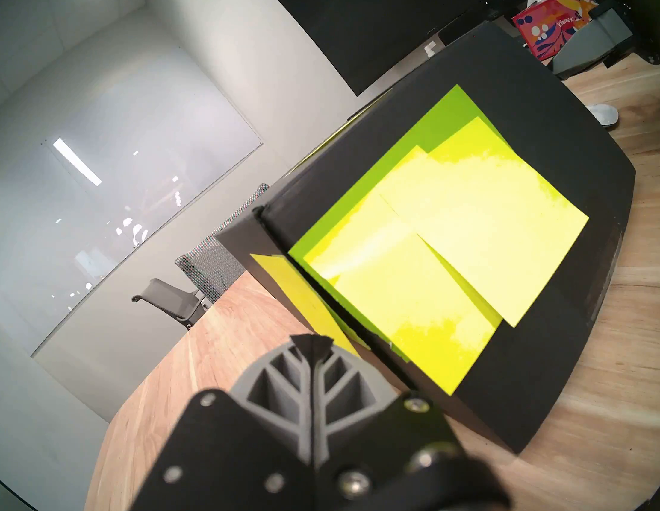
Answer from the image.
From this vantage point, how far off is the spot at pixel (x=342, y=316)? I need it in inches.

About 5 in.

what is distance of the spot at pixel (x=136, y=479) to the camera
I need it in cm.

About 32 cm.

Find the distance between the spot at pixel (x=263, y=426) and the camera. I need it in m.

Around 0.07 m.

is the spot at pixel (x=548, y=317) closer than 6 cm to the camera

No.

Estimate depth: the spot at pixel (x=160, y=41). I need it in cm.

Looks like 230 cm.

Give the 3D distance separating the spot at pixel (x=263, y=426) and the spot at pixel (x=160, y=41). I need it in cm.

I get 338 cm.

